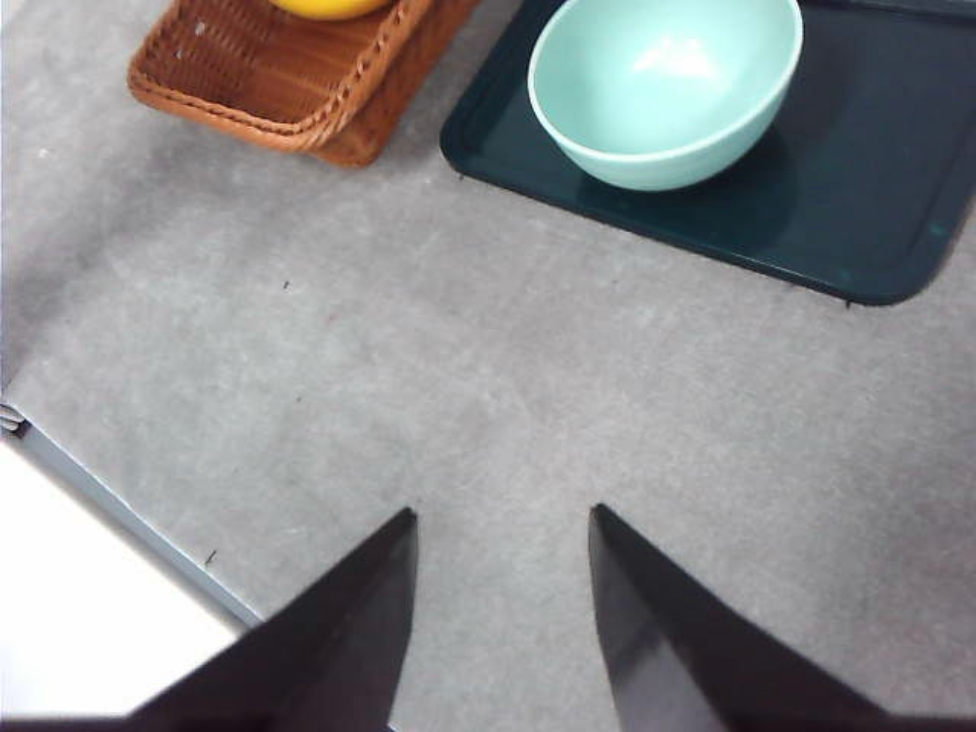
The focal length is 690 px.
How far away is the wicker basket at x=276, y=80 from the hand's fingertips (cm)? 44.0 centimeters
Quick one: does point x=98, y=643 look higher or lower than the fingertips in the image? Lower
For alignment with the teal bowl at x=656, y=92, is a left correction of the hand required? Nope
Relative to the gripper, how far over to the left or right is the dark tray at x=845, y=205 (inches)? Right: 6.1 inches
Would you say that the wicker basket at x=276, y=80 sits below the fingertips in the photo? Nope
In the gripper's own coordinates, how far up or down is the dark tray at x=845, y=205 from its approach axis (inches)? Up: 1.0 inches
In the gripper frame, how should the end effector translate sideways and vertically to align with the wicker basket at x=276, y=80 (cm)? Left: 15.2 centimeters, up: 8.2 centimeters
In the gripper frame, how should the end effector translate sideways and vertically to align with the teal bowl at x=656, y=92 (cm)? Right: 8.2 centimeters, up: 7.4 centimeters
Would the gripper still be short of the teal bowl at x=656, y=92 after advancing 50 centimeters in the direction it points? Nope
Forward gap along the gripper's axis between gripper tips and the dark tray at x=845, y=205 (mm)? 212 millimeters
